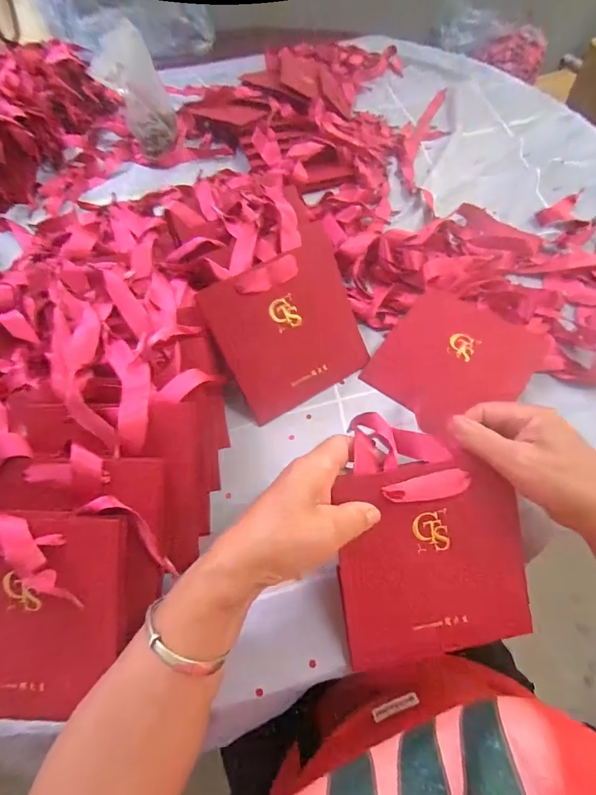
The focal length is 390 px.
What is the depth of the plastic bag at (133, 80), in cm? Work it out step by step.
Endpoints: (105, 35), (171, 146)
Real span ≈ 21.1 cm
Apparent span = √((171 − 105)² + (146 − 35)²) = 129 px
Distance from the camera = focal length × real span / apparent span = 390 × 21.1 / 129 = 63.8 cm
